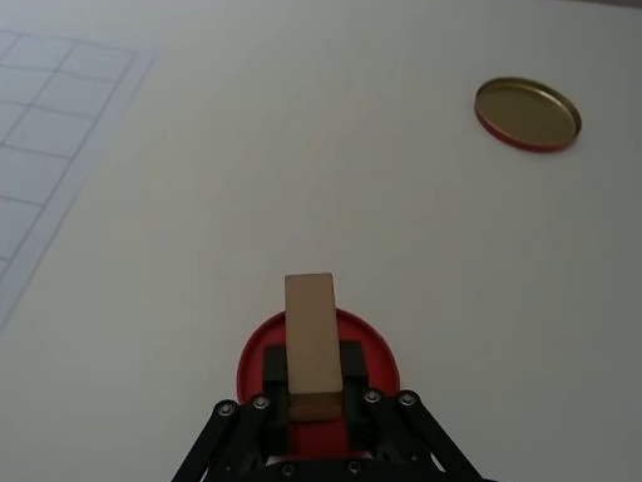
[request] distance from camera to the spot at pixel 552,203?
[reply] about 27.6 centimetres
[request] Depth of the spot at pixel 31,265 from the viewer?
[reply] about 22.0 centimetres
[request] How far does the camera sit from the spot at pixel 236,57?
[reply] about 31.2 centimetres
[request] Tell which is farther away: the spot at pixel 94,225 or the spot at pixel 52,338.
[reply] the spot at pixel 94,225
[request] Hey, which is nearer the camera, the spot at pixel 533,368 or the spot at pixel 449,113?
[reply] the spot at pixel 533,368
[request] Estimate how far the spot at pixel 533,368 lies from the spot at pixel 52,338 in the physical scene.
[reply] about 20.7 centimetres
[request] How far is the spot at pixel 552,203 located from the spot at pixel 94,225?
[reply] about 24.1 centimetres
